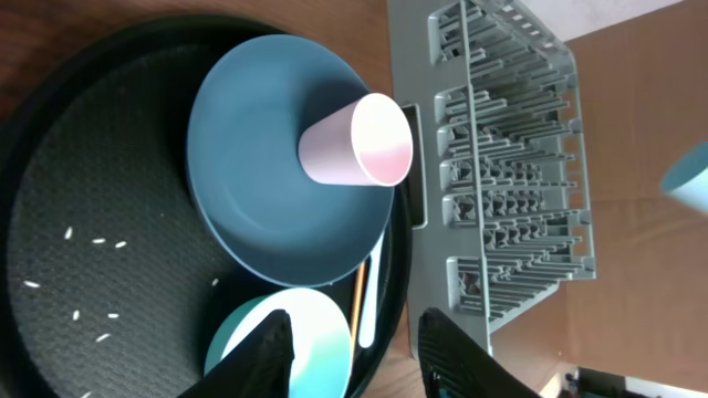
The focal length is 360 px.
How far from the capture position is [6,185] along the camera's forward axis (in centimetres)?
19.2

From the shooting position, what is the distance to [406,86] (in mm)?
442

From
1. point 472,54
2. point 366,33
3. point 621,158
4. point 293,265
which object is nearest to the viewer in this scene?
point 293,265

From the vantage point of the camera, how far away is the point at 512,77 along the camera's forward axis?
0.533 metres

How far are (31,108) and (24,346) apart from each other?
0.131 m

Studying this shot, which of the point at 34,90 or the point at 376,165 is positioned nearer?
the point at 34,90

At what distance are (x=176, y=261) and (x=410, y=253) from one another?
0.256 m

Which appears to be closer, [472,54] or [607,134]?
[472,54]

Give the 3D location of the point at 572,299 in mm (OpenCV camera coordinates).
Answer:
(541, 251, 895)

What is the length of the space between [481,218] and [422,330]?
31.6 cm

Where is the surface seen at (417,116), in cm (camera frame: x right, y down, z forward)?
(7.2, -9.9, 43.0)

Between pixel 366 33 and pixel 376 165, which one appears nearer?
pixel 376 165

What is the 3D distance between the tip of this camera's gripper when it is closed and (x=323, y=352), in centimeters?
23.9

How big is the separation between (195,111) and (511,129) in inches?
22.86

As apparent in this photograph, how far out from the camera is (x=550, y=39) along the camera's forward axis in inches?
25.17

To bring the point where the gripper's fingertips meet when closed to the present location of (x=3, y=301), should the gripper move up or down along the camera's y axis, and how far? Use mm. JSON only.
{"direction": "down", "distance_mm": 21}

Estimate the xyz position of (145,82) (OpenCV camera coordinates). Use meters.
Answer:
(-0.148, -0.082, 0.250)

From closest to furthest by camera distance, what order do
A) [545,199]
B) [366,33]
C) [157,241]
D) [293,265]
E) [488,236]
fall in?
[157,241]
[293,265]
[366,33]
[488,236]
[545,199]

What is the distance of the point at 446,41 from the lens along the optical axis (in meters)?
0.412

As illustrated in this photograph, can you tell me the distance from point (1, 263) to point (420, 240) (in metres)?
0.361

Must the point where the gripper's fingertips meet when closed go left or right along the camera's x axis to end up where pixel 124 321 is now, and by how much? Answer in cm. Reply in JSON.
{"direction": "left", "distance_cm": 15.0}

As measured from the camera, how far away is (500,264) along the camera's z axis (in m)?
0.584

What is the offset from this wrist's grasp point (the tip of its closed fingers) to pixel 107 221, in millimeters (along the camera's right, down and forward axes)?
(-158, -19, 133)

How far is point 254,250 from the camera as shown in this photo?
287 mm

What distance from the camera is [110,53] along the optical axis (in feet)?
0.739

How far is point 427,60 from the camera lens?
422mm

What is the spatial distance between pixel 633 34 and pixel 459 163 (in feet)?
2.435
